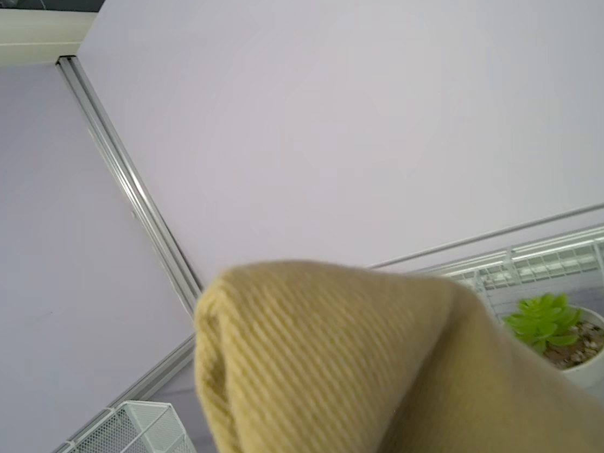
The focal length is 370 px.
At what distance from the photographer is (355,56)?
17.58 inches

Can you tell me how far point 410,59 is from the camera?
0.418 meters

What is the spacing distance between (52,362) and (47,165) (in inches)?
12.39

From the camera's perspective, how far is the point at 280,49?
489 millimetres

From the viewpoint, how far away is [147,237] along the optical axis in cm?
72.1

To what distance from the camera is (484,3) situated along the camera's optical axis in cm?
36.8

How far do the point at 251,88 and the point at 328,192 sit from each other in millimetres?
179

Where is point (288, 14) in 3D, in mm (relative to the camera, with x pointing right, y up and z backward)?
(-19, 245, -467)

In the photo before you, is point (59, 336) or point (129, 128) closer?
point (59, 336)

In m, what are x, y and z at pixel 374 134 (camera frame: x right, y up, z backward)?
(0.089, 0.106, -0.469)

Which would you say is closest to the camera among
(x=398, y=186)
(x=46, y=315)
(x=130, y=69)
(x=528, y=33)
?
(x=528, y=33)

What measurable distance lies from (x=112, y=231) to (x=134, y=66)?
279mm

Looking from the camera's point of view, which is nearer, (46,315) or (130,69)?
(46,315)

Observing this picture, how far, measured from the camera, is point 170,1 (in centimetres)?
54.9

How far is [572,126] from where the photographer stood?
0.366 meters

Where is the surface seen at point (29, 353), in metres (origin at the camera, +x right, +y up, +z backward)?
(-0.416, -0.181, -0.523)

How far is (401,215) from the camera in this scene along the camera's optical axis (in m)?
0.486

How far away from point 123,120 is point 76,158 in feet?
0.357

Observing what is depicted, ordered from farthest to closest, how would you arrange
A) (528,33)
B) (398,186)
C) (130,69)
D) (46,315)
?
(130,69)
(46,315)
(398,186)
(528,33)

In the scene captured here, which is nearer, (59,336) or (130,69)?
(59,336)

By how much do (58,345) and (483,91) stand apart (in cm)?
67.1

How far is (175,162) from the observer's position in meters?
0.659

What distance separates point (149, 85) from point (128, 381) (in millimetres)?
482
